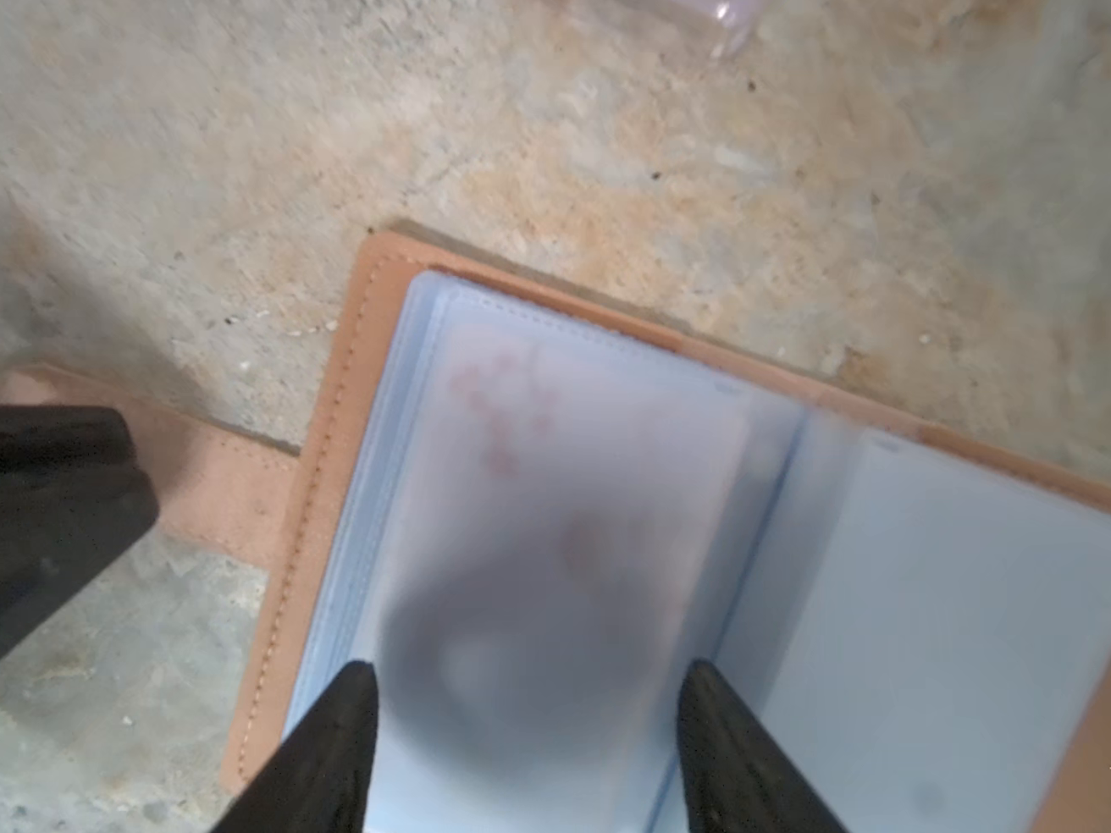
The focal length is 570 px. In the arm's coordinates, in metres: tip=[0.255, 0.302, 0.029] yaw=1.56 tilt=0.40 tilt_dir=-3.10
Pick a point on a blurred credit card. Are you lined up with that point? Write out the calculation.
Blurred credit card: at (577, 492)
Going straight down, the gripper lands at: (526, 644)
Error right in the picture: about 0.009 m
Error up in the picture: about 0.027 m
Picture right, in the arm's axes = (cos(yaw), sin(yaw)) = (cos(1.56), sin(1.56)) = (0.011, 1.000)
Picture up, in the arm's axes = (-sin(yaw), cos(yaw)) = (-1.000, 0.011)
Move = error right * picture right + error up * picture up = 0.009 * (0.011, 1.000) + 0.027 * (-1.000, 0.011) = (-0.027, 0.009) m
Target = tip + move = (0.255, 0.302) + (-0.027, 0.009) = (0.228, 0.311) m
Length of the move = sqrt((-0.027)^2 + 0.009^2) = 0.028 m
Lined up (within 0.02 m)? 0.028 >= 0.02, so no
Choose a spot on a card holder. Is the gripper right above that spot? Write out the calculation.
Card holder: at (342, 383)
Going straight down, the gripper lands at: (526, 644)
Error right in the picture: about -0.034 m
Error up in the picture: about 0.046 m
Picture right, in the arm's axes = (cos(yaw), sin(yaw)) = (cos(1.56), sin(1.56)) = (0.011, 1.000)
Picture up, in the arm's axes = (-sin(yaw), cos(yaw)) = (-1.000, 0.011)
Move = error right * picture right + error up * picture up = -0.034 * (0.011, 1.000) + 0.046 * (-1.000, 0.011) = (-0.046, -0.033) m
Target = tip + move = (0.255, 0.302) + (-0.046, -0.033) = (0.209, 0.269) m
Length of the move = sqrt((-0.046)^2 + (-0.033)^2) = 0.057 m
Lined up (within 0.02 m)? 0.057 >= 0.02, so no
